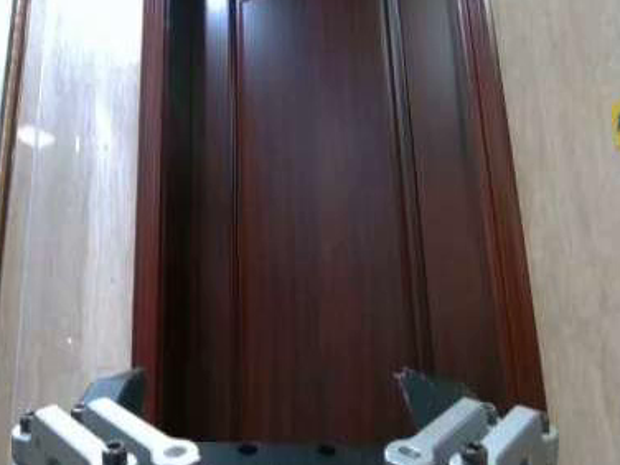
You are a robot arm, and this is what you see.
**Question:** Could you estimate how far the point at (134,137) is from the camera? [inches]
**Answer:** Around 49.4 in.

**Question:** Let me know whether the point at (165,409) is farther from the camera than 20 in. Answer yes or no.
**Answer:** Yes.

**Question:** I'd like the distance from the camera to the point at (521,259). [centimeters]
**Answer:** Around 88.8 cm.

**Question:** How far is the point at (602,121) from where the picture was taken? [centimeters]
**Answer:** Around 89.8 cm.

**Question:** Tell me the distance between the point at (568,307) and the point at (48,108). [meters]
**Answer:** Around 1.254 m.

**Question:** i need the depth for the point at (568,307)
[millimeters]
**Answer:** Around 860 mm.

